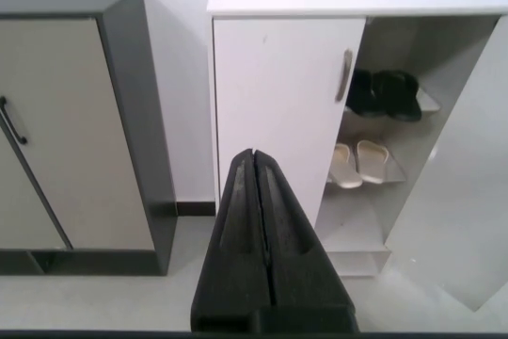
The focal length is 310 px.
Query: Would a 10 cm slot accommodate the white slipper at 373,152 widthwise?
Result: yes
Query: Camera-wise, the white slipper at 373,152 or the metal handle at 2,102, which is closer?
Result: the metal handle
Query: What is the direct line distance between the metal handle at 2,102 and the white slipper at 373,152?
Result: 82.4 cm
